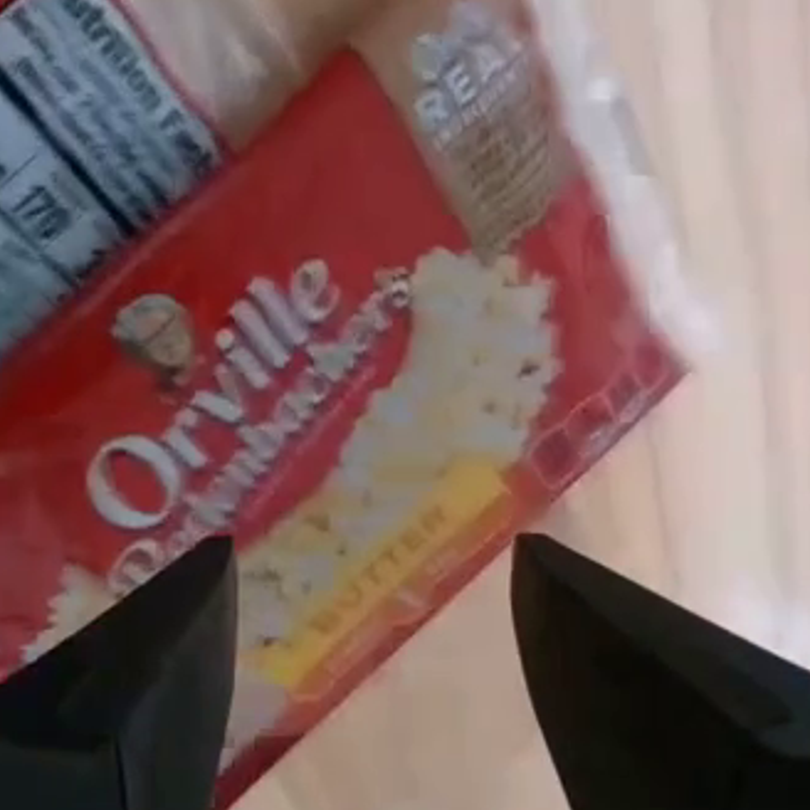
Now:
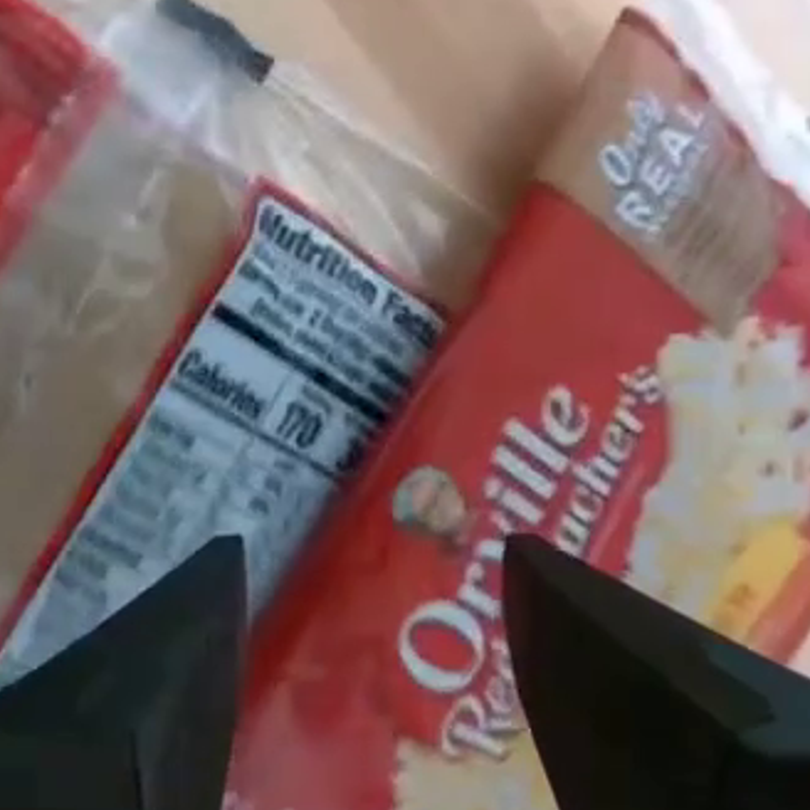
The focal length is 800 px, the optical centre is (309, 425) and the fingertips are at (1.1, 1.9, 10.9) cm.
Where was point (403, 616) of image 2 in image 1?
[100, 441]
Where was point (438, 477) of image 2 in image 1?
[170, 310]
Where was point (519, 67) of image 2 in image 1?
out of view
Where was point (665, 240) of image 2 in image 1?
[452, 152]
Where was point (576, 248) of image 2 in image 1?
[367, 127]
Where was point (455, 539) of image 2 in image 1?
[173, 378]
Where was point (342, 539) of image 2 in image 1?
[55, 345]
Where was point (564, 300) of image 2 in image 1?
[340, 170]
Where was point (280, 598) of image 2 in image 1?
out of view
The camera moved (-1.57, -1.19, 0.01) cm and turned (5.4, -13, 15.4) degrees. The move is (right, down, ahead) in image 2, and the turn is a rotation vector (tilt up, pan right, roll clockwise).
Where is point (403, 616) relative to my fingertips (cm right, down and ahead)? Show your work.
Same point in image 1: (100, 441)
Lens distortion: small
With the camera's turn undone = (100, 441) rotated by (-5.4, 13, -15.4) degrees = (304, 544)
Disparity in x = 304 - 403 = -99 px
Pixels from centre = 304 - 309 = -5 px
Depth = (focal length * move right - pixels from centre * move ahead) / disparity = (800 * (-1.57) - (-5) * 0.01) / (-99) = (-1256 - (-0.05)) / (-99) = -1255.95 / (-99) = 12.7 cm
Right of the camera = (x - centre x) * depth / focal length = (403 - 309) * 12.7 / 800 = 1.5 cm
Down from the camera = (y - centre y) * depth / focal length = (616 - 425) * 12.7 / 800 = 3.0 cm
Offset = (right, down, depth) - fingertips = (1.5, 3.0, 12.7) - (1.1, 1.9, 10.9) = (0.4, 1.1, 1.8) cm
Between the fingers? maybe
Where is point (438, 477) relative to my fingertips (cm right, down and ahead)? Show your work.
Same point in image 1: (170, 310)
Lens distortion: small
With the camera's turn undone = (170, 310) rotated by (-5.4, 13, -15.4) degrees = (336, 403)
Disparity in x = 336 - 438 = -102 px
Pixels from centre = 336 - 309 = 27 px
Depth = (focal length * move right - pixels from centre * move ahead) / disparity = (800 * (-1.57) - 27 * 0.01) / (-102) = (-1256 - 0.27) / (-102) = -1256.27 / (-102) = 12.3 cm
Right of the camera = (x - centre x) * depth / focal length = (438 - 309) * 12.3 / 800 = 2.0 cm
Down from the camera = (y - centre y) * depth / focal length = (477 - 425) * 12.3 / 800 = 0.8 cm
Offset = (right, down, depth) - fingertips = (2.0, 0.8, 12.3) - (1.1, 1.9, 10.9) = (0.9, -1.1, 1.4) cm
Between the fingers? no
